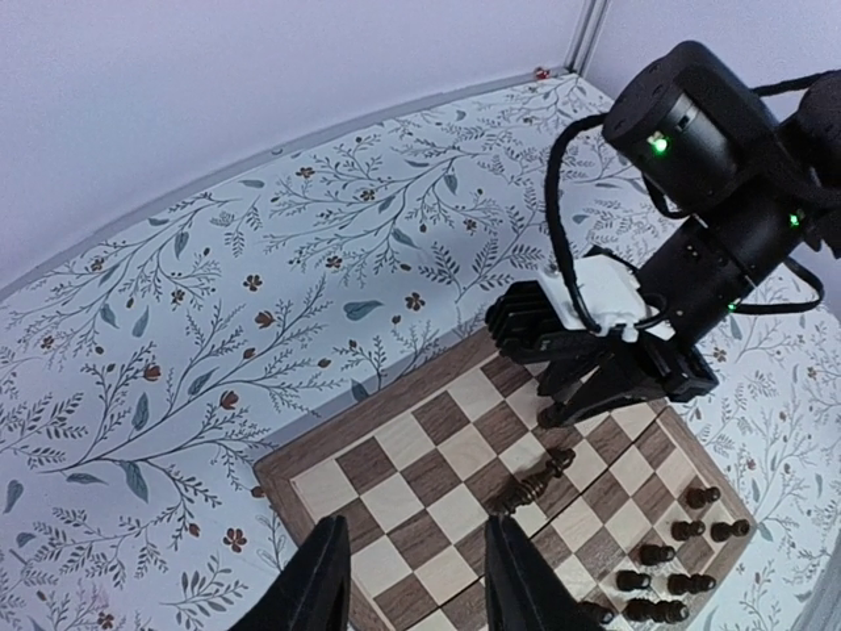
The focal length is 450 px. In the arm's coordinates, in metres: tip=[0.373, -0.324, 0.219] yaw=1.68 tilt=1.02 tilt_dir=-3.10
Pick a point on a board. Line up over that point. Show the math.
Board: pixel (418, 460)
Going straight down, the gripper lands at: (385, 554)
Offset right in the image ≈ 0.021 m
Offset up in the image ≈ 0.062 m
Image right, in the arm's axes = (cos(yaw), sin(yaw)) = (cos(1.68), sin(1.68)) = (-0.109, 0.994)
Image up, in the arm's axes = (-sin(yaw), cos(yaw)) = (-0.994, -0.109)
Move = offset right × image right + offset up × image up = 0.021 × (-0.109, 0.994) + 0.062 × (-0.994, -0.109) = (-0.064, 0.014) m
New position = tip + move = (0.373, -0.324) + (-0.064, 0.014) = (0.309, -0.310) m
Distance to move = √((-0.064)² + 0.014²) = 0.066 m
Lined up already (within 0.02 m)? 0.066 ≥ 0.02, so no
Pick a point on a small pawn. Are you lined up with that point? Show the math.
Small pawn: pixel (723, 531)
Going straight down, the gripper lands at: (385, 554)
Offset right in the image ≈ 0.252 m
Offset up in the image ≈ -0.010 m (as if seen from straight overhead; perspective puts the point's pixel above the landing spot)
Image right, in the arm's axes = (cos(yaw), sin(yaw)) = (cos(1.68), sin(1.68)) = (-0.109, 0.994)
Image up, in the arm's axes = (-sin(yaw), cos(yaw)) = (-0.994, -0.109)
Move = offset right × image right + offset up × image up = 0.252 × (-0.109, 0.994) + (-0.010) × (-0.994, -0.109) = (-0.018, 0.252) m
New position = tip + move = (0.373, -0.324) + (-0.018, 0.252) = (0.355, -0.072) m
Distance to move = √((-0.018)² + 0.252²) = 0.253 m
Lined up (within 0.02 m)? 0.253 ≥ 0.02, so no
